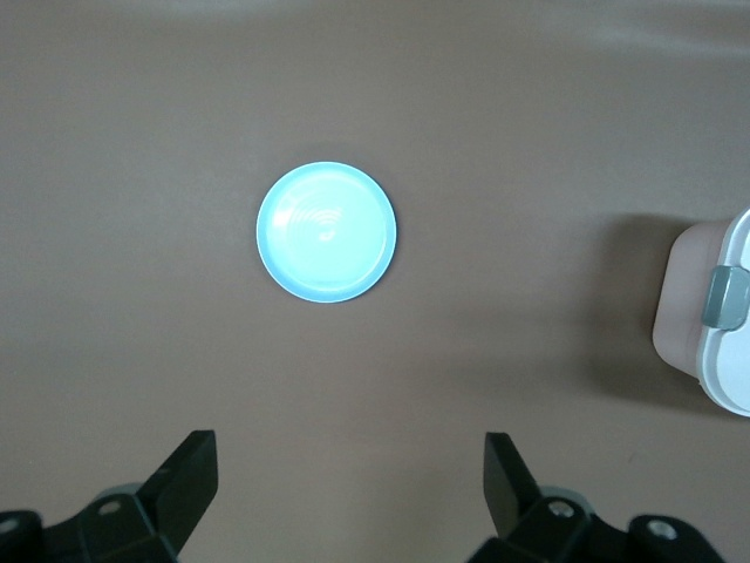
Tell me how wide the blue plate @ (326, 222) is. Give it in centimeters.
18.4 cm.
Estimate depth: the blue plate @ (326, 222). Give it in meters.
0.612 m.
